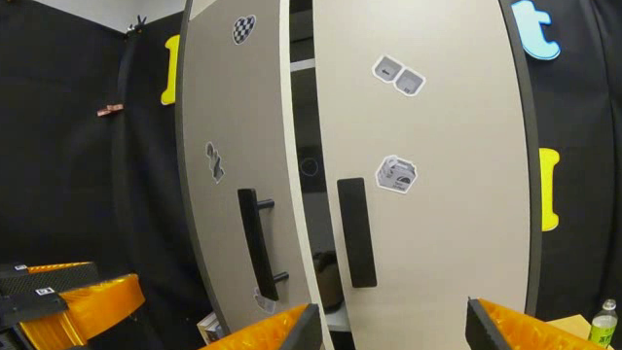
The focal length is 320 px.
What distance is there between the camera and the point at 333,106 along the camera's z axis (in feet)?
1.218

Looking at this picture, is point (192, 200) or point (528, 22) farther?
point (528, 22)

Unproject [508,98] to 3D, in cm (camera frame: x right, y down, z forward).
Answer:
(23.8, -10.9, 31.7)

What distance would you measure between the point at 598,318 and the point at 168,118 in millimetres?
1498

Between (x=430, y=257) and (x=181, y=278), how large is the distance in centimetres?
104.8

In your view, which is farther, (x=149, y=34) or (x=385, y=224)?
(x=149, y=34)

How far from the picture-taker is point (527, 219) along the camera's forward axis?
1.050 ft

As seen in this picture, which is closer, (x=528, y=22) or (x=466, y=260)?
(x=466, y=260)

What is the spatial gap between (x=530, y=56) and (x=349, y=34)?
901 millimetres

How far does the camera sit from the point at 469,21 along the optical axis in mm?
322

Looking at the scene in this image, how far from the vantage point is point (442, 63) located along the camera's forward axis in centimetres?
33.5

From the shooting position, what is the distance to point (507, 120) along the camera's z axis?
319mm

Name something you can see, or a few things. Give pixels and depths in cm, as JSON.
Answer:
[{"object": "green bottle", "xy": [603, 323], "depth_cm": 37.9}, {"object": "brown shoe", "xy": [327, 279], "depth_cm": 51.8}, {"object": "small box", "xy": [209, 326], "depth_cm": 57.8}]

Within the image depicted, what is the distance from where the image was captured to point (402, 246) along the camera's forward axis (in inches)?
14.22

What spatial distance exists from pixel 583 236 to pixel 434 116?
998 millimetres

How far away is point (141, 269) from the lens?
1107 mm

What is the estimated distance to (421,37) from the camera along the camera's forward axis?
339 millimetres

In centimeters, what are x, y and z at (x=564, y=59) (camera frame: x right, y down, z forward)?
(89.6, -49.5, 78.9)
